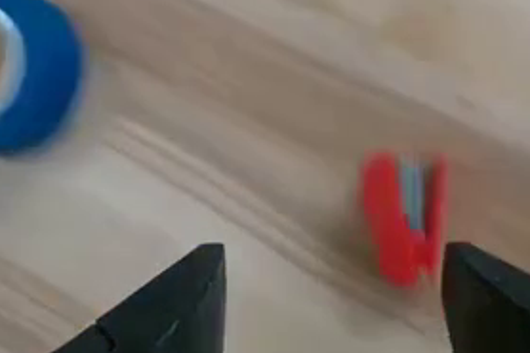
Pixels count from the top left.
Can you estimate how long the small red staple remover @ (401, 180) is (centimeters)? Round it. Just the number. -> 4
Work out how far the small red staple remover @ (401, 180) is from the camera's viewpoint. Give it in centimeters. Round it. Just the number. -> 20
